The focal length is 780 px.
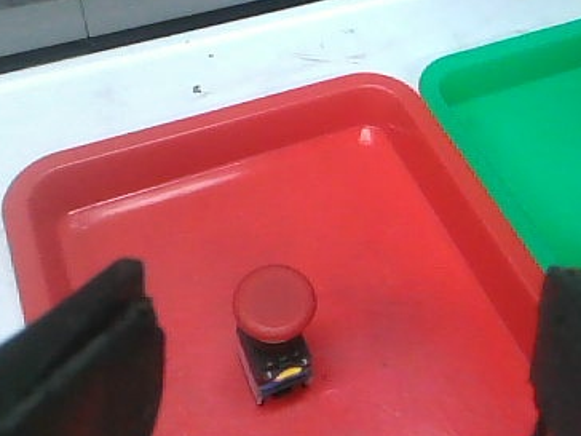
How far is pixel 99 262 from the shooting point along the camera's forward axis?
0.463m

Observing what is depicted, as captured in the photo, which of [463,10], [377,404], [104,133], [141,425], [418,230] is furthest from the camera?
[463,10]

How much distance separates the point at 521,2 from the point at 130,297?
57.8cm

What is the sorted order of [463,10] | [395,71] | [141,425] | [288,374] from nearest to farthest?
[141,425]
[288,374]
[395,71]
[463,10]

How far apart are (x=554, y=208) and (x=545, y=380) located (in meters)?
0.401

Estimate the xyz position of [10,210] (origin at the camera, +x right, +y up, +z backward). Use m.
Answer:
(-0.153, 0.005, -0.450)

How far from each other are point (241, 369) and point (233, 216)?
0.099 m

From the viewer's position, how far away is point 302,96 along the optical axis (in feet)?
1.659

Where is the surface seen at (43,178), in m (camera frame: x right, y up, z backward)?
(-0.140, 0.024, -0.464)

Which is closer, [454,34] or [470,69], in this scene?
[470,69]

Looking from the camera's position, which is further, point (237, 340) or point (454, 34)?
point (454, 34)

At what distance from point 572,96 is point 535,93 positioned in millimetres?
27

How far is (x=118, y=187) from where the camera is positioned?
1.598 ft

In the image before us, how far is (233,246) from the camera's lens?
47.0cm

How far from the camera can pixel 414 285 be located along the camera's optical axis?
1.495ft

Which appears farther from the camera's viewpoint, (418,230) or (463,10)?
(463,10)

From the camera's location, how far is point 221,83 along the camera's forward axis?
0.555 meters

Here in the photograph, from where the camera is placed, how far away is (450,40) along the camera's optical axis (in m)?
0.584

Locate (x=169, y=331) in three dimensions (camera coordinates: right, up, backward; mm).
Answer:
(-64, -60, -436)

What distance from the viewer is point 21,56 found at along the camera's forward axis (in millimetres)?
564

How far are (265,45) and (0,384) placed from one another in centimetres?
51.9

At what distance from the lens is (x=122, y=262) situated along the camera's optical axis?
0.107 meters

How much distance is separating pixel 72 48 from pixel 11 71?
1.70 inches
